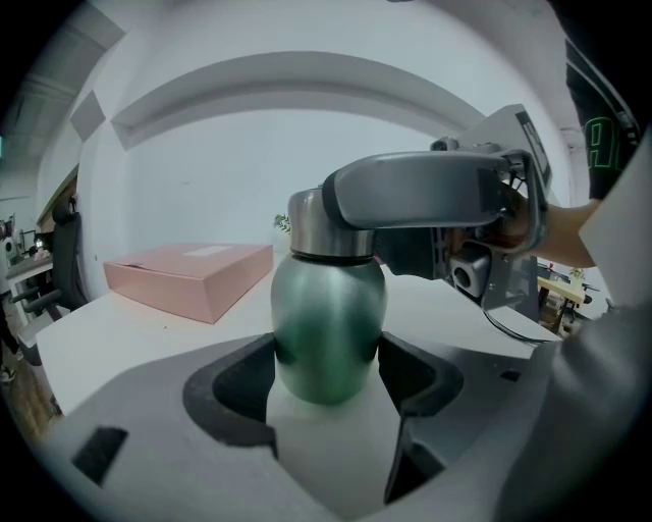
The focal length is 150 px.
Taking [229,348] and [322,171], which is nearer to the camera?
[229,348]

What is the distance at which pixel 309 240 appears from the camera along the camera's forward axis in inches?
2.52

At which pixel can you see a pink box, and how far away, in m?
[187,272], 0.146 m

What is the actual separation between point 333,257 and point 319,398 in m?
0.085

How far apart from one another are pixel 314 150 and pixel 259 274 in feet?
1.576

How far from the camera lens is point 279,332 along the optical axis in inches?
2.86

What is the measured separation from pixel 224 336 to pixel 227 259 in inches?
4.63

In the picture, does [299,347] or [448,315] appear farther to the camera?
[448,315]

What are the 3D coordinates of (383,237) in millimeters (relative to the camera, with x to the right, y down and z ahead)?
(49, -20, 125)

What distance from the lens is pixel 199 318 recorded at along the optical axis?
14.9 centimetres

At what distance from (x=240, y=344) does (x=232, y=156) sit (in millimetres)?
665

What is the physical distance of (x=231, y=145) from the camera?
0.450 metres

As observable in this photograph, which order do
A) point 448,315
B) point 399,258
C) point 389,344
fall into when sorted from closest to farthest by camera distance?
1. point 389,344
2. point 399,258
3. point 448,315

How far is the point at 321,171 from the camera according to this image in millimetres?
509

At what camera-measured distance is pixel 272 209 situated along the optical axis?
0.524 meters

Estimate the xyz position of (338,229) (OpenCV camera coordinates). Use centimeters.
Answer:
(0.5, -1.2, 6.1)

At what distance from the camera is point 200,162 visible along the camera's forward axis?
44.9 cm

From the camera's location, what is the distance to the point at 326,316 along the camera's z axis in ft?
0.201

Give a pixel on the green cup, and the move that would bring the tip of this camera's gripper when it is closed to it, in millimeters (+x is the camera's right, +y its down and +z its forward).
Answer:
(329, 312), offset (-6, -32, -49)
